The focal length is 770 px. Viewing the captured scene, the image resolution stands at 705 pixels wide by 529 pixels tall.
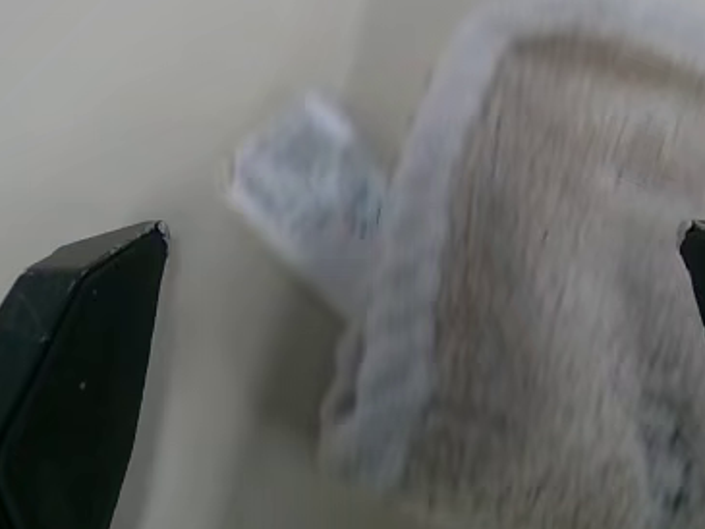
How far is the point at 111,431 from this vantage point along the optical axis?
0.267ft

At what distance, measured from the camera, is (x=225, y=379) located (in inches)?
4.30

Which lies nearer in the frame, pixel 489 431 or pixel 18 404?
pixel 18 404

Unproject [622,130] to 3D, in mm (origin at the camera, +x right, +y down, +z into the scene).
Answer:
(46, -23, 129)

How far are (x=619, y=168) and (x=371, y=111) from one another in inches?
1.70

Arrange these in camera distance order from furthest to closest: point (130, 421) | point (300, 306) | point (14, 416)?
point (300, 306), point (130, 421), point (14, 416)

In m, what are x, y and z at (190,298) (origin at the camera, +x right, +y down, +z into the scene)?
(-0.024, 0.005, 0.113)

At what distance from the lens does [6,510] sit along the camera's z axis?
0.063 meters

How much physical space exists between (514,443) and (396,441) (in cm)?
1.6

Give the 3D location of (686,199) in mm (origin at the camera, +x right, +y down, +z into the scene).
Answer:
(57, -11, 128)

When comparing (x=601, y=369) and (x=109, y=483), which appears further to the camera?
(x=601, y=369)

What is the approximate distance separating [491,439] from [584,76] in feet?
0.211

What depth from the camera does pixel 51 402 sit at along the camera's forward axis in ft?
0.224

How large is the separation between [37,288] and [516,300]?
0.224 ft

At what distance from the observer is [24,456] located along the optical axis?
64mm

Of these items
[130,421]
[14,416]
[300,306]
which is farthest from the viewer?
[300,306]

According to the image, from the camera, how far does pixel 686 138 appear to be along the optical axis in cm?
13.1

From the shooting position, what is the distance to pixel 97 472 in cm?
7.7

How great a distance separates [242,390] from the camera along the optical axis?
10.9 cm

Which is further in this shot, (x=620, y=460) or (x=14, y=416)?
(x=620, y=460)

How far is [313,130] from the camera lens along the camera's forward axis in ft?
0.408

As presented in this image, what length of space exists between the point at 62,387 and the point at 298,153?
0.062 metres
